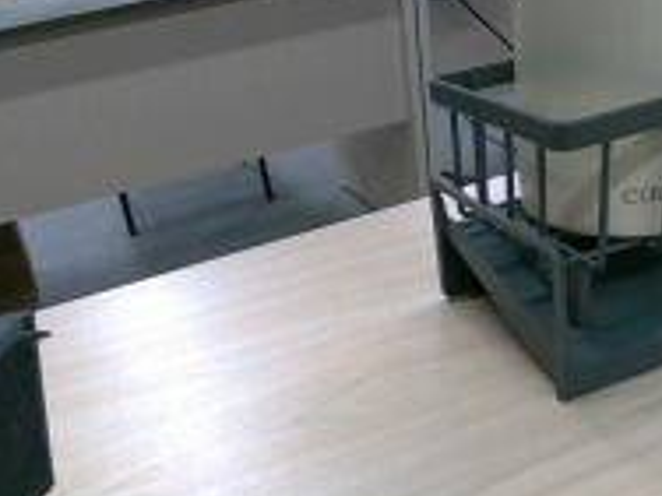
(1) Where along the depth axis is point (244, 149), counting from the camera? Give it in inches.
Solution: Estimated at 63.6 in.
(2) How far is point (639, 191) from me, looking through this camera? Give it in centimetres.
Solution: That's 27.4 cm.
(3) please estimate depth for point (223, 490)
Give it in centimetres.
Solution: It's 26.4 cm away.
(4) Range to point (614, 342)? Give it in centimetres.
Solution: Looks like 28.5 cm.
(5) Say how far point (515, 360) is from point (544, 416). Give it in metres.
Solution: That's roughly 0.038 m.
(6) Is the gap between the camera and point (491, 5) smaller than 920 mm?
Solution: No.
